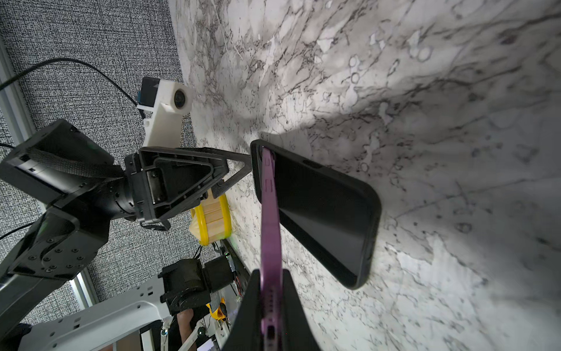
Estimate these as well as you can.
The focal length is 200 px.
The distance from the camera to the surface at (477, 200) comes out to 75mm.
The z-distance from the camera to the surface at (274, 126) is 192mm.
The Euclidean distance from the surface at (481, 58) to the surface at (268, 75) measures 145mm.
Depth-wise, of the surface at (316, 180) and the surface at (48, 190), the nearer is the surface at (316, 180).
Of the surface at (481, 58) and the surface at (39, 106), the camera is closer to the surface at (481, 58).
